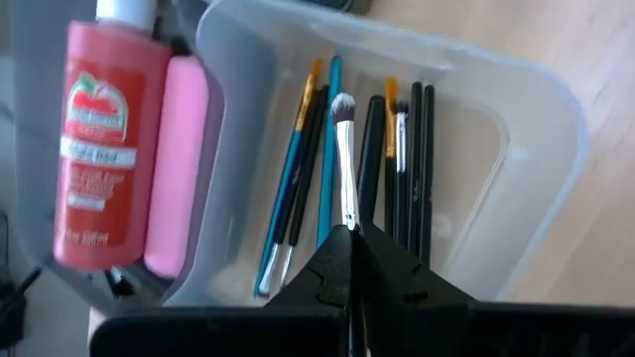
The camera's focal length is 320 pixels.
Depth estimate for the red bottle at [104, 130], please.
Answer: 16.8 cm
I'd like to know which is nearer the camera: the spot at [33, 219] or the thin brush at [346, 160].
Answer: the thin brush at [346, 160]
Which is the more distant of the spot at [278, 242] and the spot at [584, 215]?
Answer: the spot at [278, 242]
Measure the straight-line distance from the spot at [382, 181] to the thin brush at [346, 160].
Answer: 6.1 cm
